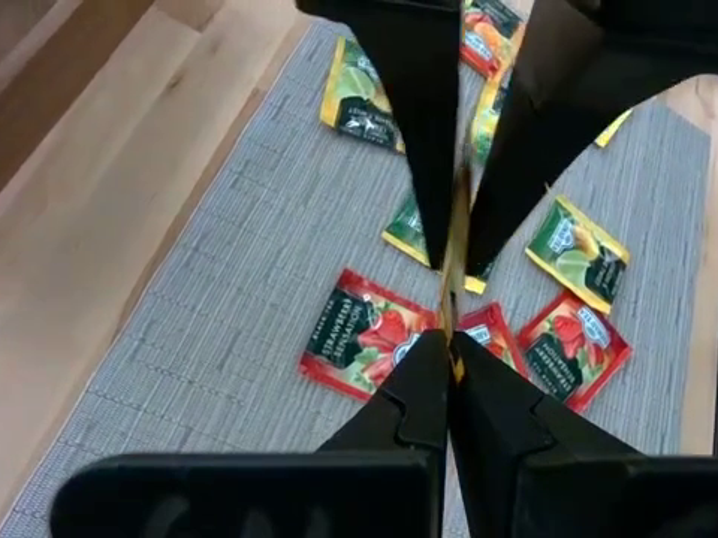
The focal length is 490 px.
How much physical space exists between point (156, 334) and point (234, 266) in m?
0.054

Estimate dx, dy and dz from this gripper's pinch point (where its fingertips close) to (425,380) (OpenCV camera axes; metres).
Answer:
(-0.010, -0.002, -0.029)

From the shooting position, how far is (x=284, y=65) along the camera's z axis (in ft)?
1.102

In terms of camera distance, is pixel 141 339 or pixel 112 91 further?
pixel 112 91

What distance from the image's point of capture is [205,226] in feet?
0.953

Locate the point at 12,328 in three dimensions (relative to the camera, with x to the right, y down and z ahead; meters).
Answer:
(-0.168, 0.029, 0.253)

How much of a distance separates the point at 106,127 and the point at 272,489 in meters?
0.308

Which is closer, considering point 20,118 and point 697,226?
point 20,118

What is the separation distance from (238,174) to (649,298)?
320 mm

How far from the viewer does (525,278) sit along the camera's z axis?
1.102ft

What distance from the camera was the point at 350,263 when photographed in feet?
1.005

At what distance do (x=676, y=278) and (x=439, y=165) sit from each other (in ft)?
1.188

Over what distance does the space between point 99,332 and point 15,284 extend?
4.6cm

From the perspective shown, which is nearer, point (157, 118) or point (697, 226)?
point (157, 118)

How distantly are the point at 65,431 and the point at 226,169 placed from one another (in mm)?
162

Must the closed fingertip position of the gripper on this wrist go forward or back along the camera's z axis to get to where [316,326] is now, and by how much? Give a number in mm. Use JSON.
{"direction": "forward", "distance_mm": 180}

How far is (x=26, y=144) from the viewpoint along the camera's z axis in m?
0.271

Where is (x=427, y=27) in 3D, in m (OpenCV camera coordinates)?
(0.012, -0.042, 0.083)

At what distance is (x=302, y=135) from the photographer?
324 mm

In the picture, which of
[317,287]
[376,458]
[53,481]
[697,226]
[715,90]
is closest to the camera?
[376,458]

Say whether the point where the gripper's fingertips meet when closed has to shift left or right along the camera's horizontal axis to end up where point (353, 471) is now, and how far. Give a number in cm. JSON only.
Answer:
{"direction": "left", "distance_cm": 2.2}

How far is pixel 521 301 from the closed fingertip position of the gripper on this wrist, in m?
0.240

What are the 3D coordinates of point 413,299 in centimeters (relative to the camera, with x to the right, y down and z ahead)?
(3.6, 2.0, 31.0)

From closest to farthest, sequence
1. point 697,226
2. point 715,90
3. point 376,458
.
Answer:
point 376,458
point 697,226
point 715,90

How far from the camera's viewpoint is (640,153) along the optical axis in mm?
407

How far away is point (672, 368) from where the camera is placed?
34.9 centimetres

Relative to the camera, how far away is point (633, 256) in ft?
1.212
